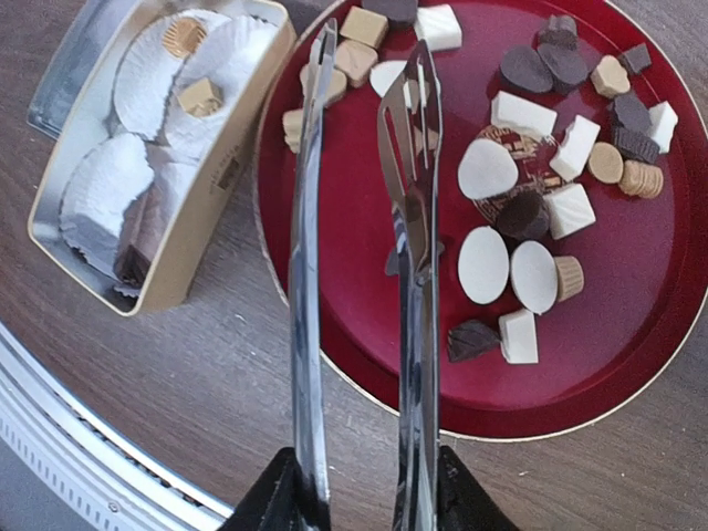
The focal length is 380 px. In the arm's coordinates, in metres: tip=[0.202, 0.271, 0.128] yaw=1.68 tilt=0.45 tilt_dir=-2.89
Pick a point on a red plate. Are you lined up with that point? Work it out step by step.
Red plate: at (608, 340)
Where the gripper would land: (379, 367)
Offset right in the image ~ 0.149 m
Offset up in the image ~ 0.006 m
Image right, in the arm's axes = (cos(yaw), sin(yaw)) = (cos(1.68), sin(1.68)) = (-0.109, 0.994)
Image up, in the arm's axes = (-sin(yaw), cos(yaw)) = (-0.994, -0.109)
Move = offset right * image right + offset up * image up = 0.149 * (-0.109, 0.994) + 0.006 * (-0.994, -0.109) = (-0.022, 0.147) m
New position = tip + move = (0.202, 0.271) + (-0.022, 0.147) = (0.180, 0.418) m
Length of the move = sqrt((-0.022)**2 + 0.147**2) = 0.149 m
Lined up (within 0.02 m)? 0.149 >= 0.02, so no
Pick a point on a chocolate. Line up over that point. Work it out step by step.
Chocolate: at (522, 69)
Where the gripper would land: (379, 367)
Offset right in the image ~ 0.090 m
Offset up in the image ~ 0.169 m
Image right, in the arm's axes = (cos(yaw), sin(yaw)) = (cos(1.68), sin(1.68)) = (-0.109, 0.994)
Image up, in the arm's axes = (-sin(yaw), cos(yaw)) = (-0.994, -0.109)
Move = offset right * image right + offset up * image up = 0.090 * (-0.109, 0.994) + 0.169 * (-0.994, -0.109) = (-0.178, 0.071) m
New position = tip + move = (0.202, 0.271) + (-0.178, 0.071) = (0.024, 0.342) m
Length of the move = sqrt((-0.178)**2 + 0.071**2) = 0.192 m
Lined up before moving (within 0.02 m)? 0.192 >= 0.02, so no
